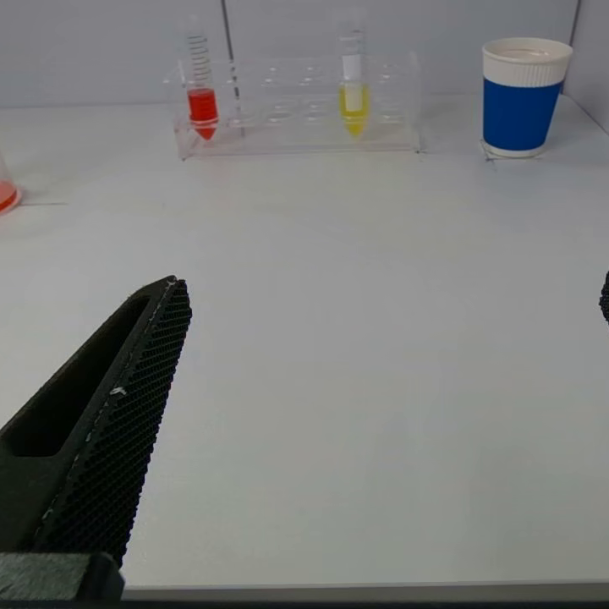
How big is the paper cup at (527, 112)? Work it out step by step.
True size ≈ 10.9 cm
Edges: (527, 38), (527, 156)
Size in the image = 156 - 38 = 118 px
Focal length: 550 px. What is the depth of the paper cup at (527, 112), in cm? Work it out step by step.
Depth = focal length · true size / size in the image = 550 · 10.9 / 118 = 50.8 cm
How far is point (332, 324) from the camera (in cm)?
33.8
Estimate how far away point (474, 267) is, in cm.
38.1
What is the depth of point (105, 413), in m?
0.086
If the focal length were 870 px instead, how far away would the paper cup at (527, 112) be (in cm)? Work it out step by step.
Depth = focal length · true size / size in the image = 870 · 10.9 / 118 = 80.4 cm
